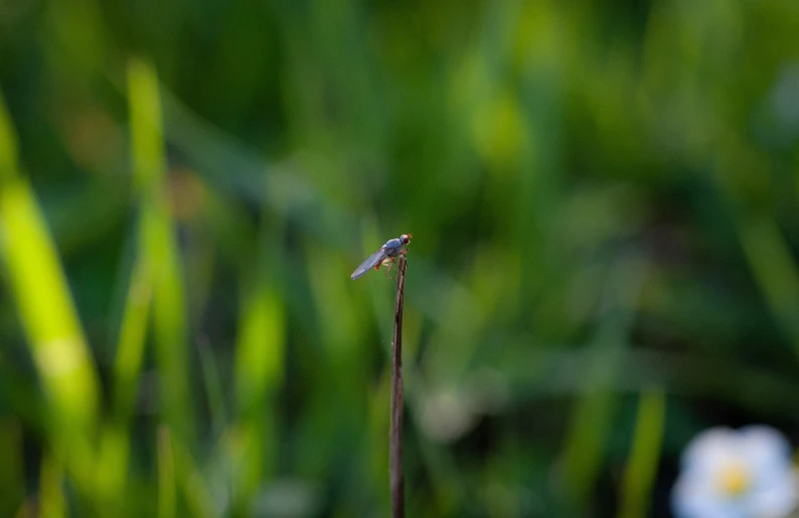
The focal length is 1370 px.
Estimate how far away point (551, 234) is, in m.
0.25
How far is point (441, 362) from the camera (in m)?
0.22
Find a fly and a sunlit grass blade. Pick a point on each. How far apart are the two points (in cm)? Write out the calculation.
Fly: pixel (383, 256), depth: about 15.2 cm
Sunlit grass blade: pixel (161, 249), depth: about 19.1 cm
Difference in the image plane: about 3.1 cm
Depth difference = 19.1 - 15.2 = 3.9 cm
Distance = sqrt(difference in the image plane^2 + depth difference^2) = sqrt(3.1^2 + 3.9^2) = 5.0 cm
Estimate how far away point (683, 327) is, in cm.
23.5
